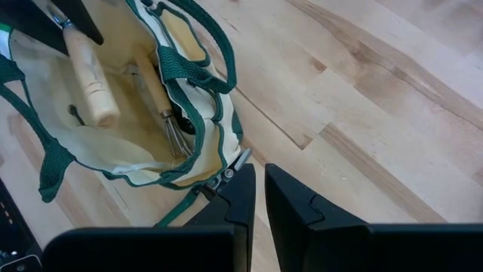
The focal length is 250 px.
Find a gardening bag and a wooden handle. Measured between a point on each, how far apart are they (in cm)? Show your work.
Gardening bag: at (46, 76), depth ~ 21.2 cm
Wooden handle: at (87, 68), depth ~ 16.7 cm
Gap in the image plane ~ 6.4 cm
Depth gap = 21.2 - 16.7 = 4.5 cm
Distance = sqrt(gap in the image plane**2 + depth gap**2) = sqrt(6.4**2 + 4.5**2) = 7.8 cm
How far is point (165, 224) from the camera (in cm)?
30.8
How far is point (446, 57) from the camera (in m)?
0.246
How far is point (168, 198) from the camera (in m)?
0.312
